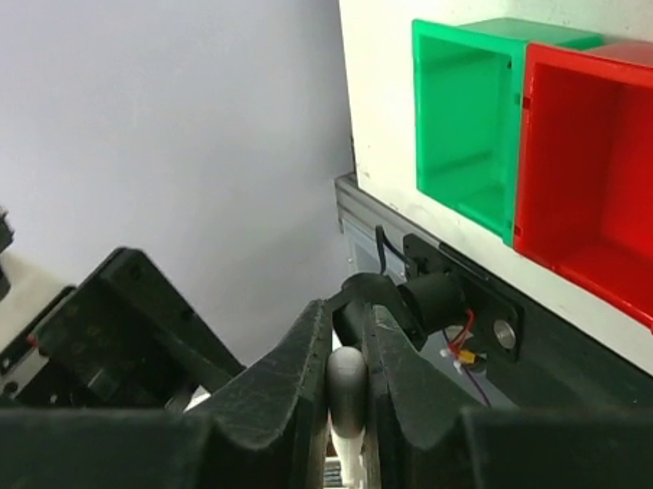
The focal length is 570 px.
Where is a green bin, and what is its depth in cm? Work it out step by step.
Pixel: (468, 65)
Edges: (433, 198), (513, 19)
Size in the image = sqrt((513 - 433)^2 + (198 - 19)^2) = 196 px
Actual size: about 15.6 cm
Depth = focal length * actual size / size in the image = 570 * 15.6 / 196 = 45.4 cm
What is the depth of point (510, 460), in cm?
3.1
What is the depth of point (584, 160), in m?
0.38
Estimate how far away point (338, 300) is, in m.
0.57
